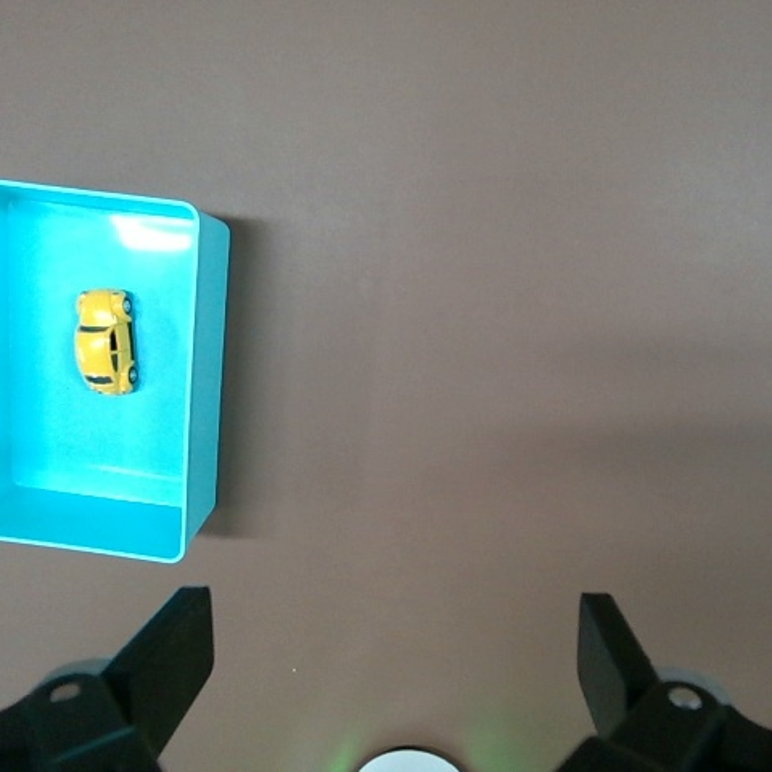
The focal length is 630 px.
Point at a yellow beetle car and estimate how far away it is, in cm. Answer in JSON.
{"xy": [103, 341], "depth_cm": 59.4}
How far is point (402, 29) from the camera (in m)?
0.568
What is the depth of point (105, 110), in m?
0.589
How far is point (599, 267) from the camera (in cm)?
60.3
